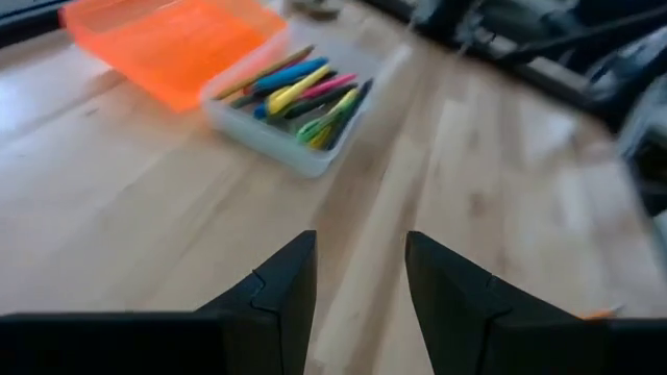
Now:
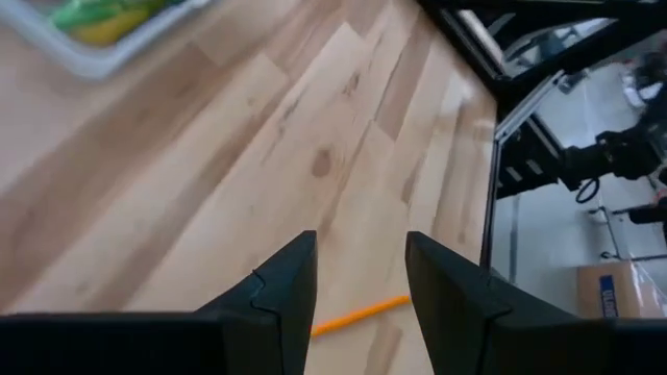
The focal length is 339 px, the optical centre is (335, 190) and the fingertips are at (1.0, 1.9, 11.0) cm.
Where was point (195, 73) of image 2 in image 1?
[369, 156]
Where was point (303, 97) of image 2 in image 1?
[442, 157]
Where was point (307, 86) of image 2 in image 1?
[442, 149]
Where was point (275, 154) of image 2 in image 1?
[441, 204]
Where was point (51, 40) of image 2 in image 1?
[294, 153]
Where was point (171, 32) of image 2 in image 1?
[351, 133]
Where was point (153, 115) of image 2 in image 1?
[355, 189]
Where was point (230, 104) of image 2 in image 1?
[397, 172]
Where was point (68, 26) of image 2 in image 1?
[300, 144]
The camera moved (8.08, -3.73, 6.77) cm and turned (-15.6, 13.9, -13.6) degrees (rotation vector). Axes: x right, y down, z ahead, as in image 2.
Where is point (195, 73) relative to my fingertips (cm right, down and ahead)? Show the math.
Match in image 1: (369, 156)
Lens distortion: small
With the camera's turn undone = (369, 156) rotated by (15.6, -13.9, 13.6) degrees = (305, 58)
Disparity in x = 305 − 195 = 110 px
Pixels from centre = 305 − 335 = -30 px
Depth = (focal length × move right − pixels from centre × move ahead) ÷ disparity = (339 × 8.08 − (-30) × 6.77) ÷ 110 = (2739.12 − (-203.1)) ÷ 110 = 2942.22 ÷ 110 = 26.7 cm
Right of the camera ≈ -11.2 cm
Down from the camera ≈ -9.3 cm
Offset = (right, down, depth) − fingertips = (-11.2, -9.3, 26.7) − (1.0, 1.9, 11.0) = (-12.2, -11.2, 15.7) cm
Is that point where the fingertips would close? no
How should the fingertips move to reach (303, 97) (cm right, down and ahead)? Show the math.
Match in image 1: (442, 157)
Lens distortion: small
With the camera's turn undone = (442, 157) rotated by (15.6, -13.9, 13.6) degrees = (376, 81)
Disparity in x = 376 − 303 = 73 px
Pixels from centre = 376 − 335 = 41 px
Depth = (focal length × move right − pixels from centre × move ahead) ÷ disparity = (339 × 8.08 − 41 × 6.77) ÷ 73 = (2739.12 − 277.57) ÷ 73 = 2461.55 ÷ 73 = 33.7 cm
Right of the camera = (x − centre x) × depth ÷ focal length = (303 − 335) × 33.7 ÷ 339 = -3.2 cm
Down from the camera = (y − centre y) × depth ÷ focal length = (97 − 190) × 33.7 ÷ 339 = -9.2 cm
Offset = (right, down, depth) − fingertips = (-3.2, -9.2, 33.7) − (1.0, 1.9, 11.0) = (-4.2, -11.1, 22.7) cm
Is that point where the fingertips would close? no
